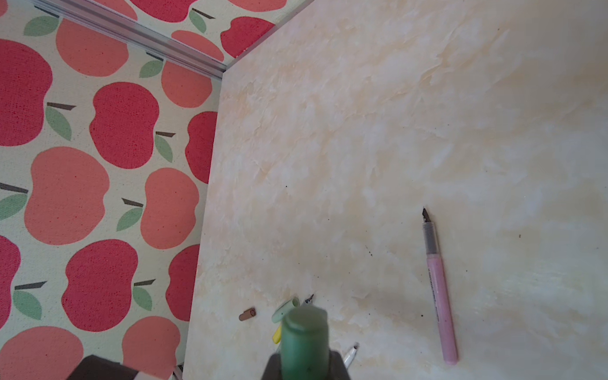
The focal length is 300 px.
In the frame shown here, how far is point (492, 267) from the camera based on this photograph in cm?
23.0

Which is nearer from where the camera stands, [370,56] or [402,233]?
[402,233]

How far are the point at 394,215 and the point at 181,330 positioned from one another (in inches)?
26.54

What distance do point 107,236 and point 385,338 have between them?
2.077 ft

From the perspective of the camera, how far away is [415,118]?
1.000 ft

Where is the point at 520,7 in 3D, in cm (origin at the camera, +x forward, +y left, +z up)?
(24.5, -17.6, 13.9)

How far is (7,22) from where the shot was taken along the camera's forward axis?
1.874ft

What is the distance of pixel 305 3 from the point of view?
0.53m

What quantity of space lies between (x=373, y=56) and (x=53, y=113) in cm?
64.4

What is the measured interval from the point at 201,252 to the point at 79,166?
30.8 centimetres

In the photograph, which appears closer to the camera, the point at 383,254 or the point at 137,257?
the point at 383,254

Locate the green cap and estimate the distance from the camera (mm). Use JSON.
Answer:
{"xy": [303, 337], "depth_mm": 69}

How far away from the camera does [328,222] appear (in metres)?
0.38

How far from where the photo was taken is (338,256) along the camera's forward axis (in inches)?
14.10

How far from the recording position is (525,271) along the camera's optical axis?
214mm

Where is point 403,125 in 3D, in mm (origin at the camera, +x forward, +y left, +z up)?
(316, -106, 63)

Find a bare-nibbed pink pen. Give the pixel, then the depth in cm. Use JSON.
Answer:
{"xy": [440, 304], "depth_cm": 24.7}

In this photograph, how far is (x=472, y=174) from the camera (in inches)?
9.97

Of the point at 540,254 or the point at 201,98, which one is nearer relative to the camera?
the point at 540,254
